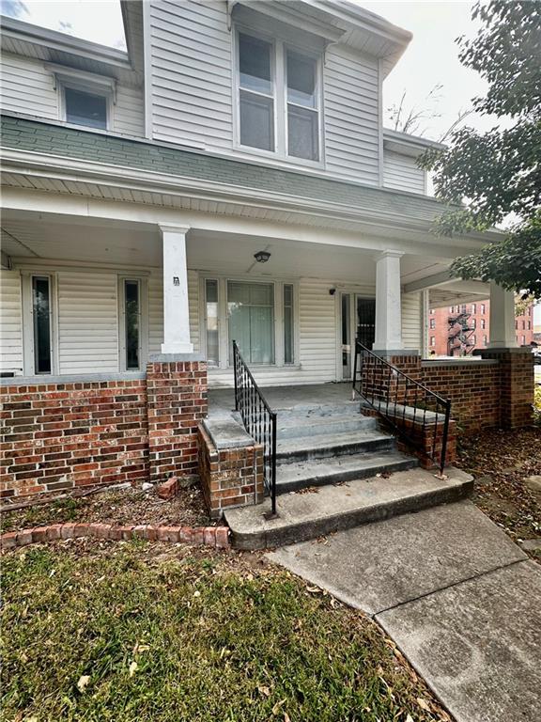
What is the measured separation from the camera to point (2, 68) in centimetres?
573

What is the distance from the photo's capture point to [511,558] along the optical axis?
8.10 feet

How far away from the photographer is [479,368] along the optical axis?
5.96m

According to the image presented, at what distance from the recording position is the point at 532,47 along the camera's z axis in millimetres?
3879

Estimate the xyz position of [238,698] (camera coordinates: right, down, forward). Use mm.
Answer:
(-150, 1558, 1471)

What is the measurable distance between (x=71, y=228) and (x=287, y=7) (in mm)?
5202

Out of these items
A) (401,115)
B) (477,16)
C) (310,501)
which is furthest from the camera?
(401,115)

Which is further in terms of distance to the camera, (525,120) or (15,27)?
(15,27)

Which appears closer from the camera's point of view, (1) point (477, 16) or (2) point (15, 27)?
(1) point (477, 16)

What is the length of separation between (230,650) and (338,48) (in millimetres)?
8830

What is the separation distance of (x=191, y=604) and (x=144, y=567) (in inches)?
20.4

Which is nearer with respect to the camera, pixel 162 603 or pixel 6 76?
pixel 162 603

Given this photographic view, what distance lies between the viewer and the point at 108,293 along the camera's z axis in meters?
5.83

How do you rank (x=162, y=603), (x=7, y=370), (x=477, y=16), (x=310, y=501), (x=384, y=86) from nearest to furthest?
(x=162, y=603)
(x=310, y=501)
(x=477, y=16)
(x=7, y=370)
(x=384, y=86)

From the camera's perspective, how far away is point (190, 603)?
1.99 meters

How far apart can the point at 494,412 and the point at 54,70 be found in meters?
10.4

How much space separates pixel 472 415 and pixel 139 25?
8971mm

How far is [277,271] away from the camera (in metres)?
6.55

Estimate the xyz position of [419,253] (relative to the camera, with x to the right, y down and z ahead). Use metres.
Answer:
(2.49, -1.80, 5.31)

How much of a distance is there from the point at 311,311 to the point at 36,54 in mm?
6907

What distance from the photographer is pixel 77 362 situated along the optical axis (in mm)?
5691

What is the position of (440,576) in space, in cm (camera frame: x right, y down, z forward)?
(120, 153, 226)

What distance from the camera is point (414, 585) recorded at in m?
2.17
